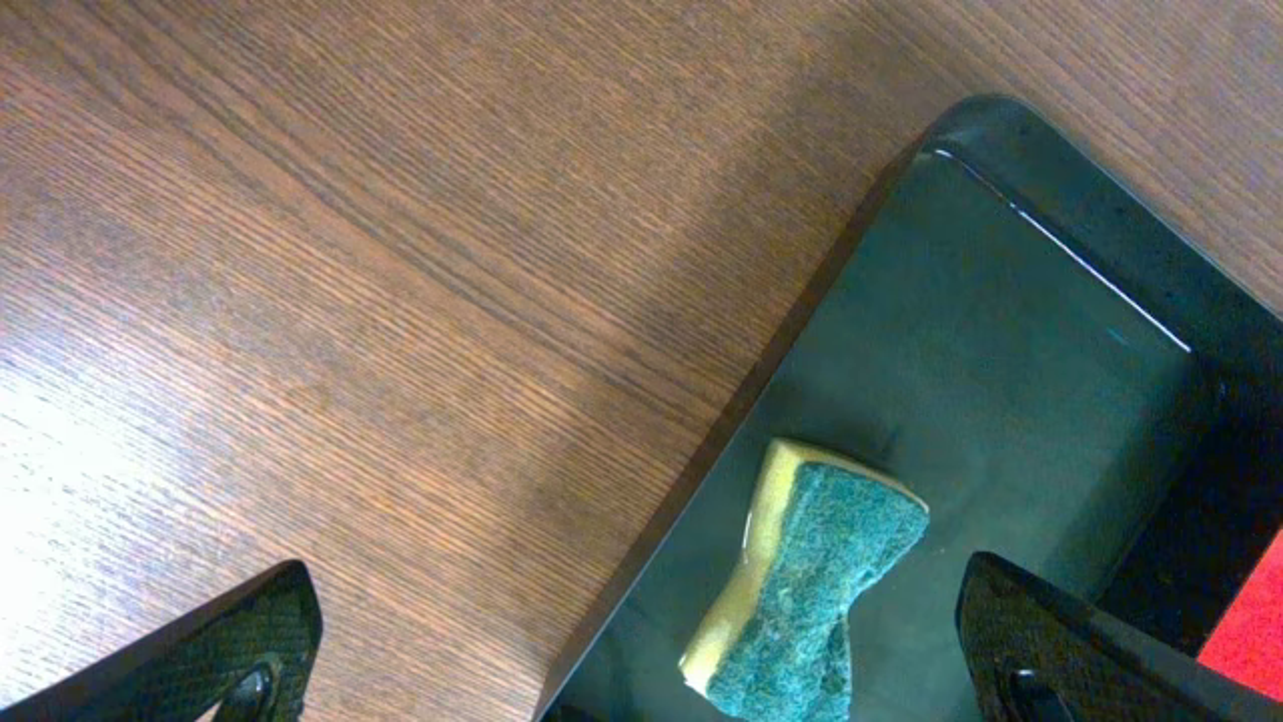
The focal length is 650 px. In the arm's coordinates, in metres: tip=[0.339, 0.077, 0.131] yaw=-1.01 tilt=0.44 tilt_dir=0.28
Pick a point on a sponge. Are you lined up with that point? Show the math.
Sponge: at (814, 590)
Where the gripper would land: (590, 442)
Offset right in the image ≈ 0.075 m
Offset up in the image ≈ -0.047 m
Image right, in the arm's axes = (cos(yaw), sin(yaw)) = (cos(-1.01), sin(-1.01)) = (0.532, -0.847)
Image up, in the arm's axes = (-sin(yaw), cos(yaw)) = (0.847, 0.532)
Move = offset right · image right + offset up · image up = 0.075 · (0.532, -0.847) + (-0.047) · (0.847, 0.532) = (0.000, -0.089) m
Goal = tip + move = (0.339, 0.077) + (0.000, -0.089) = (0.339, -0.012) m
Length of the move = √(0.000² + (-0.089)²) = 0.089 m
Lined up (within 0.02 m)? 0.089 ≥ 0.02, so no
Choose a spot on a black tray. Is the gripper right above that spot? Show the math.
Black tray: at (1003, 343)
Where the gripper would land: (590, 442)
Offset right in the image ≈ 0.161 m
Offset up in the image ≈ 0.036 m
Image right, in the arm's axes = (cos(yaw), sin(yaw)) = (cos(-1.01), sin(-1.01)) = (0.532, -0.847)
Image up, in the arm's axes = (-sin(yaw), cos(yaw)) = (0.847, 0.532)
Move = offset right · image right + offset up · image up = 0.161 · (0.532, -0.847) + 0.036 · (0.847, 0.532) = (0.116, -0.117) m
Goal = tip + move = (0.339, 0.077) + (0.116, -0.117) = (0.455, -0.040) m
Length of the move = √(0.116² + (-0.117)²) = 0.165 m
Lined up (within 0.02 m)? 0.165 ≥ 0.02, so no
